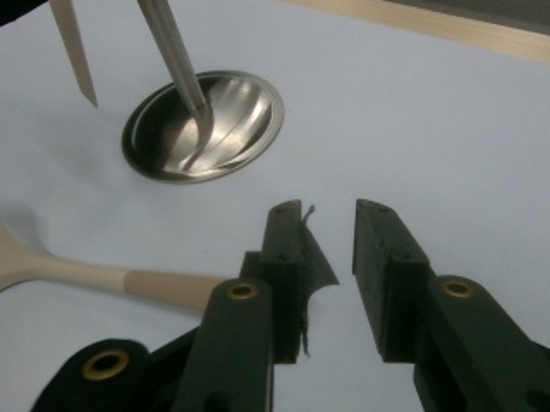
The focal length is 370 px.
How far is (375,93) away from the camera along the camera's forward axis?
33.5cm

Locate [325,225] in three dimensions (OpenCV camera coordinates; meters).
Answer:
(0.036, 0.014, 0.262)

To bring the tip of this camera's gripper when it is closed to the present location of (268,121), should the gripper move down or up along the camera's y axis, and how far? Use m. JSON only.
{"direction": "up", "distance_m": 0.081}

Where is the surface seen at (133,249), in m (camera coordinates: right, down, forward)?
(-0.102, 0.032, 0.276)

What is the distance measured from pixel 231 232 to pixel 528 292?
0.635 ft

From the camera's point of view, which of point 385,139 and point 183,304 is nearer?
point 183,304

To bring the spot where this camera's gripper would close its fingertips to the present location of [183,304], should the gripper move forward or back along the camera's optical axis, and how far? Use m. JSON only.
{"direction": "forward", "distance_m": 0.126}

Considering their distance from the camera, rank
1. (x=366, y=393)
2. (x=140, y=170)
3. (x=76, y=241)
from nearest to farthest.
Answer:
(x=366, y=393), (x=76, y=241), (x=140, y=170)

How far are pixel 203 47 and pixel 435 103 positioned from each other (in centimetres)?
25.8

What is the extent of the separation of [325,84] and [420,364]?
1.035 ft

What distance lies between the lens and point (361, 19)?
16.13 inches

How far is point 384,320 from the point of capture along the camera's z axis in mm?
77

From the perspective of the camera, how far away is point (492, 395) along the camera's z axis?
0.046 meters

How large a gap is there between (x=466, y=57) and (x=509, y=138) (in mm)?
111

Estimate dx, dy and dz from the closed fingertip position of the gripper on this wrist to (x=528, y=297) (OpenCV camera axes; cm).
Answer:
(13.4, 4.8, 9.9)

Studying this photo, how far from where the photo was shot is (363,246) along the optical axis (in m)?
0.093

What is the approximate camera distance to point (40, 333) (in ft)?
0.818

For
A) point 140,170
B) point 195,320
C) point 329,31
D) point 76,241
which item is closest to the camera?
point 195,320

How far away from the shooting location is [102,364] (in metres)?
0.060

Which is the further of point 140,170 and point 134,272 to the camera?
point 140,170

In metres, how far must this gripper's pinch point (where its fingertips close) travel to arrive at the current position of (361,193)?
0.170

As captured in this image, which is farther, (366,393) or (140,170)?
(140,170)

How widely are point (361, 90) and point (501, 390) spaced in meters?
0.325

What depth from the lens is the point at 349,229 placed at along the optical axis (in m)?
0.257

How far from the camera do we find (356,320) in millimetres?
220

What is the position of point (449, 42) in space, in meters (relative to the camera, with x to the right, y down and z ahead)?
(0.175, -0.165, 0.364)

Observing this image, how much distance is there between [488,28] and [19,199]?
493mm
